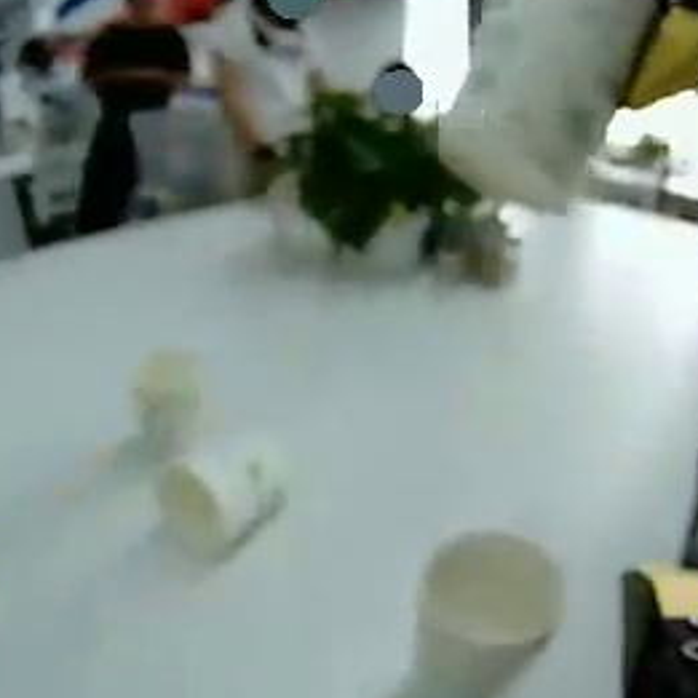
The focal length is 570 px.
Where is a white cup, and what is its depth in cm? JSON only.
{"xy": [220, 496], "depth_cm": 46.0}
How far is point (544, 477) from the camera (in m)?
0.551
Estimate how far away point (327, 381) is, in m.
0.753
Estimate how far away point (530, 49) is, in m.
0.185
